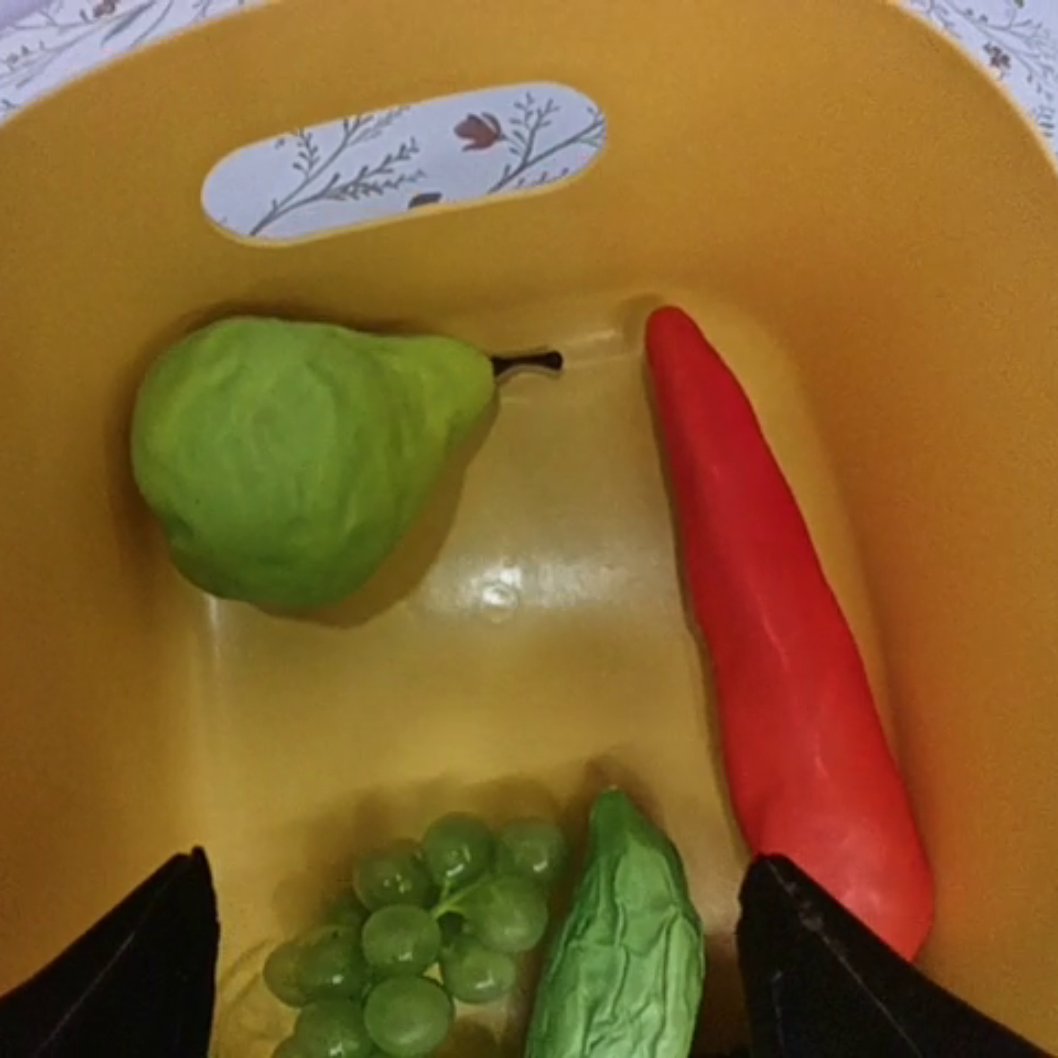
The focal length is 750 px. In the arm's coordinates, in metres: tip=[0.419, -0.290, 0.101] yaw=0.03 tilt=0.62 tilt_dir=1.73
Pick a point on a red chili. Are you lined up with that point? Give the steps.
Red chili: pixel (818, 794)
Going straight down, the gripper lands at: (514, 781)
Error right in the image ≈ 0.068 m
Error up in the image ≈ 0.000 m
Image right, in the arm's axes = (cos(yaw), sin(yaw)) = (cos(0.03), sin(0.03)) = (1.000, 0.030)
Image up, in the arm's axes = (-sin(yaw), cos(yaw)) = (-0.030, 1.000)
Move = error right · image right + error up · image up = 0.068 · (1.000, 0.030) + 0.000 · (-0.030, 1.000) = (0.068, 0.002) m
Goal = tip + move = (0.419, -0.290) + (0.068, 0.002) = (0.487, -0.288) m
Distance to move = √(0.068² + 0.002²) = 0.068 m
Lined up (within 0.02 m)? 0.068 ≥ 0.02, so no
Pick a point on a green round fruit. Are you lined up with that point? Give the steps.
Green round fruit: pixel (406, 1008)
Going straight down, the gripper lands at: (514, 781)
Error right in the image ≈ -0.021 m
Error up in the image ≈ -0.045 m
Image right, in the arm's axes = (cos(yaw), sin(yaw)) = (cos(0.03), sin(0.03)) = (1.000, 0.030)
Image up, in the arm's axes = (-sin(yaw), cos(yaw)) = (-0.030, 1.000)
Move = error right · image right + error up · image up = -0.021 · (1.000, 0.030) + (-0.045) · (-0.030, 1.000) = (-0.020, -0.046) m
Goal = tip + move = (0.419, -0.290) + (-0.020, -0.046) = (0.399, -0.336) m
Distance to move = √((-0.020)² + (-0.046)²) = 0.050 m
Lined up (within 0.02 m)? 0.050 ≥ 0.02, so no
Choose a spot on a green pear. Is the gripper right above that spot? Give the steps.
Green pear: pixel (294, 446)
Going straight down, the gripper lands at: (514, 781)
Error right in the image ≈ -0.039 m
Error up in the image ≈ 0.073 m
Image right, in the arm's axes = (cos(yaw), sin(yaw)) = (cos(0.03), sin(0.03)) = (1.000, 0.030)
Image up, in the arm's axes = (-sin(yaw), cos(yaw)) = (-0.030, 1.000)
Move = error right · image right + error up · image up = -0.039 · (1.000, 0.030) + 0.073 · (-0.030, 1.000) = (-0.041, 0.072) m
Goal = tip + move = (0.419, -0.290) + (-0.041, 0.072) = (0.378, -0.218) m
Distance to move = √((-0.041)² + 0.072²) = 0.083 m
Lined up (within 0.02 m)? 0.083 ≥ 0.02, so no
